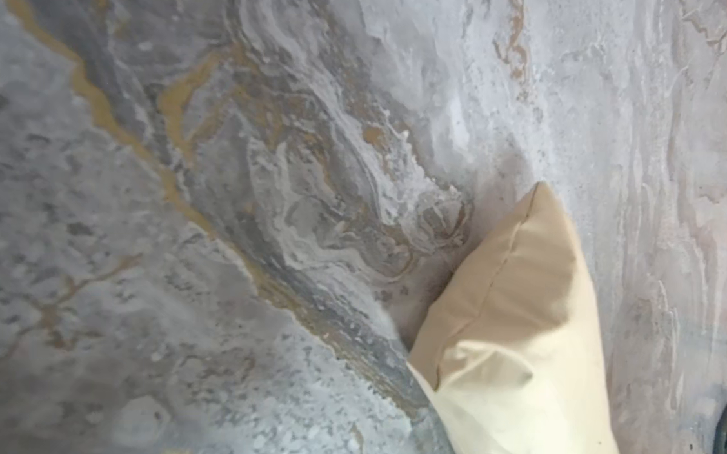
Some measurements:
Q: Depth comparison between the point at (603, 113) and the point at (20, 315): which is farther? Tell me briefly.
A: My answer is the point at (603, 113).
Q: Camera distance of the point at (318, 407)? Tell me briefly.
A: Its depth is about 0.122 m.
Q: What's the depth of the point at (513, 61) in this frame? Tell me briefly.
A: 0.154 m or so.
